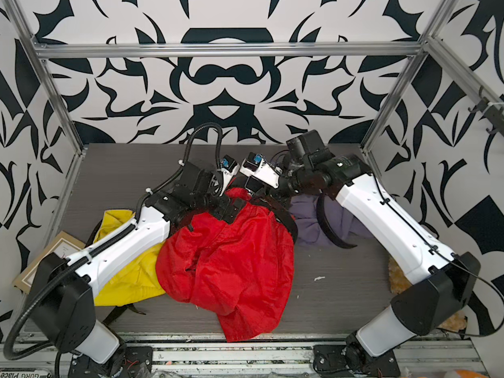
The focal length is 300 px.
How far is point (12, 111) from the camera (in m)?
0.87
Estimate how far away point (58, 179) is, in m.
1.16
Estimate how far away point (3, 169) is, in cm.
83.0
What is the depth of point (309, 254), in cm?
94.0
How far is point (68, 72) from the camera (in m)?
1.01
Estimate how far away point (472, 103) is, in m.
0.75
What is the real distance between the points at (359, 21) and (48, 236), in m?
1.19
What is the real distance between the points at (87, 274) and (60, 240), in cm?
58.5
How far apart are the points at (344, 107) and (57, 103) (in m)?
1.04
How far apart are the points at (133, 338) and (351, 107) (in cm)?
105.8
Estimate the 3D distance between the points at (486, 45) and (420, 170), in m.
0.37
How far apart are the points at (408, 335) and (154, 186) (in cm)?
52.9
